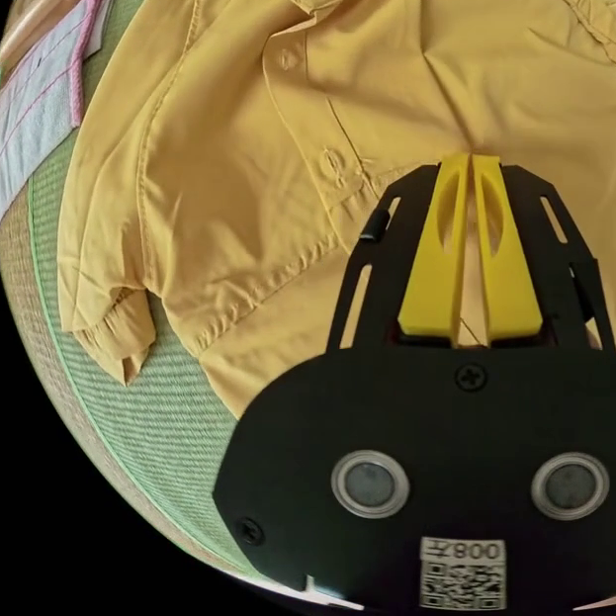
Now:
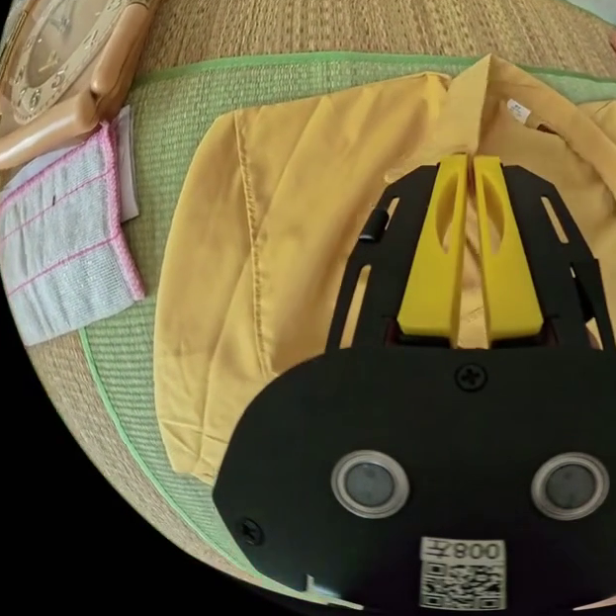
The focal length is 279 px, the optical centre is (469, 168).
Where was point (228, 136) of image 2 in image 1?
out of view
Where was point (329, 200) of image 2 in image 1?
[270, 6]
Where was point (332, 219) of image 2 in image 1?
[266, 19]
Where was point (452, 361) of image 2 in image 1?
on the gripper
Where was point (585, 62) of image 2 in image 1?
out of view
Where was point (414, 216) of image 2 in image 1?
on the gripper
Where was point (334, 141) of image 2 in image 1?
out of view
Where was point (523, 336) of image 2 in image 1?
on the gripper
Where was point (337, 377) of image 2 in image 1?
on the gripper
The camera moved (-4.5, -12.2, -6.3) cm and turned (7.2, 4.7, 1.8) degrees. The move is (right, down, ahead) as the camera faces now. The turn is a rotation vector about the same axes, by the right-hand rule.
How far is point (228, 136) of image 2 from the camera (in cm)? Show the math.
In image 1: out of view, so can't triangulate
Depth by eye ≈ 18.6 cm
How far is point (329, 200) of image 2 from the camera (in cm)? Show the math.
In image 1: (270, 6)
Lens distortion: too large to triangulate
Depth by eye ≈ 21.8 cm
